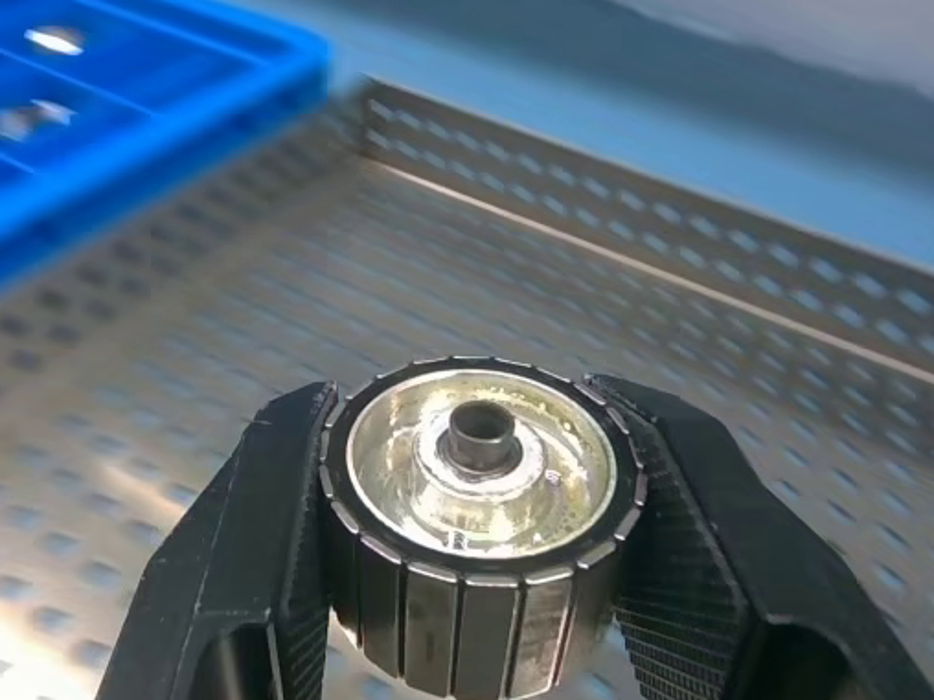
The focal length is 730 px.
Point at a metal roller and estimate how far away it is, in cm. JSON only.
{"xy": [486, 485], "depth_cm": 7.3}
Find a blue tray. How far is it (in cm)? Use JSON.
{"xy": [4, 89], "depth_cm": 39.0}
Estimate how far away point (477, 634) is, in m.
0.070
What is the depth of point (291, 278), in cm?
31.4
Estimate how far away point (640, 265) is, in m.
0.339
